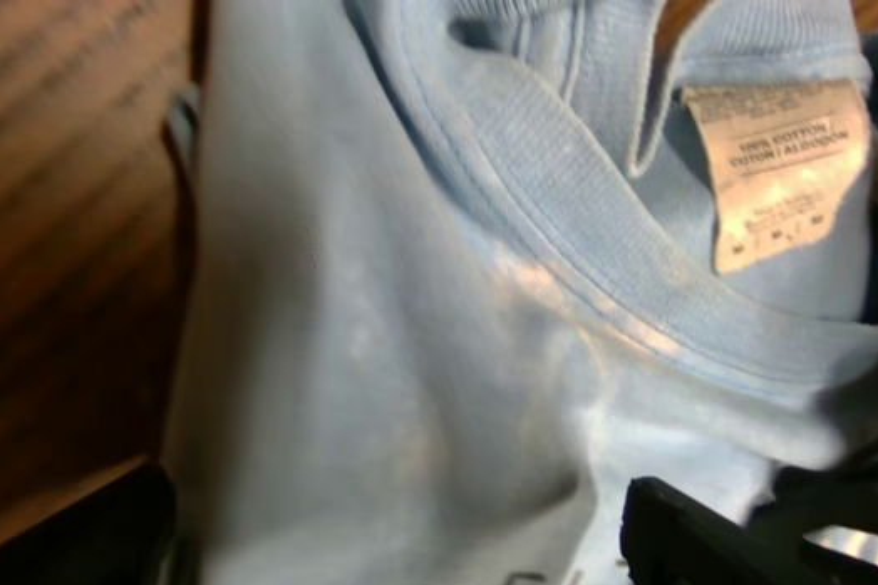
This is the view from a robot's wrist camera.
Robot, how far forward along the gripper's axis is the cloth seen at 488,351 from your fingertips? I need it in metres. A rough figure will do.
~0.04 metres

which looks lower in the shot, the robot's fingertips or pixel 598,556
Pixel 598,556

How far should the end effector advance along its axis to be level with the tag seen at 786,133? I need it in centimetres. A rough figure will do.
~9 centimetres

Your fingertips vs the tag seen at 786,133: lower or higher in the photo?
Lower

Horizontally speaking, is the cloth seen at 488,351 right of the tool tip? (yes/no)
Yes

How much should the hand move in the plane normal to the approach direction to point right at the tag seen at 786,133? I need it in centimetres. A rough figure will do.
11 centimetres right, 5 centimetres up

